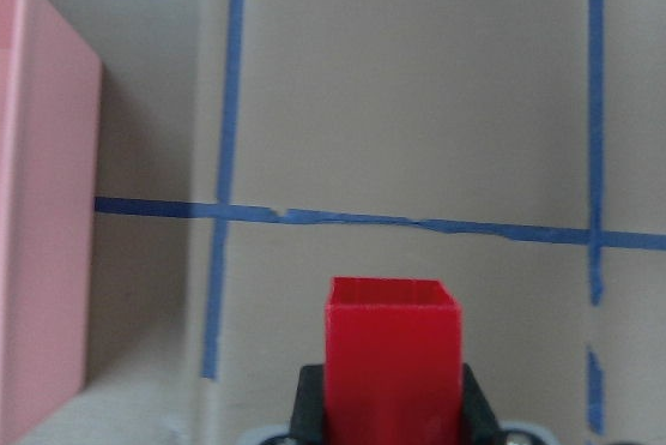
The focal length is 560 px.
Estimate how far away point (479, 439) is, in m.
0.115
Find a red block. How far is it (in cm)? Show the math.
Pixel: (393, 330)
Opposite edges: (325, 374), (460, 377)
Size in the image = √((460 − 325)² + (377 − 374)²) = 135 px
Real size ≈ 3.2 cm
Distance = focal length × real size / size in the image = 560 × 3.2 / 135 = 13.3 cm
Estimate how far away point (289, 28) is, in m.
0.367
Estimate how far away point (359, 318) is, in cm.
13.2
